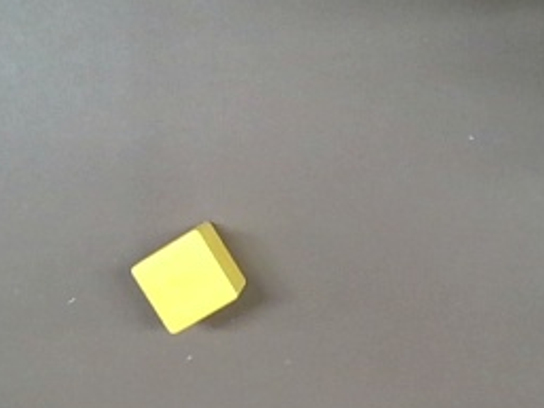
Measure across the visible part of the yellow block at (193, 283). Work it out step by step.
True size ~ 4.8 cm
Endpoints: (168, 243), (211, 311)
Size in pixels = sqrt((211 - 168)**2 + (311 - 243)**2) = 80 px
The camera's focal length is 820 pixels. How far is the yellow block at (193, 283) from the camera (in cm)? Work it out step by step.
Depth = focal length * true size / size in pixels = 820 * 4.8 / 80 = 49.2 cm
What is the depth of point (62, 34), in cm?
52.5
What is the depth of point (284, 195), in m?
0.527
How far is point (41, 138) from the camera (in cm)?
54.0
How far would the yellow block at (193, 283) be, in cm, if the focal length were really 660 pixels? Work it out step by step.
Depth = focal length * true size / size in pixels = 660 * 4.8 / 80 = 39.6 cm
